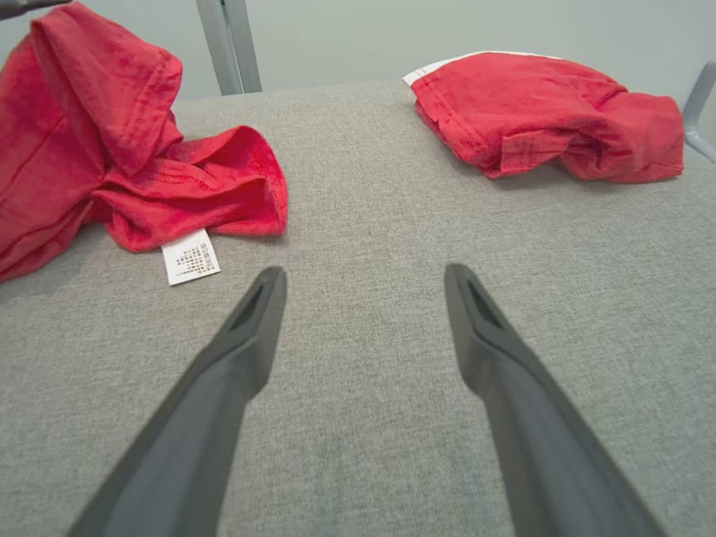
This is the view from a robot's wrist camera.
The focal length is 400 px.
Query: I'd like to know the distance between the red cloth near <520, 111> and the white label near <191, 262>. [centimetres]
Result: 21.6
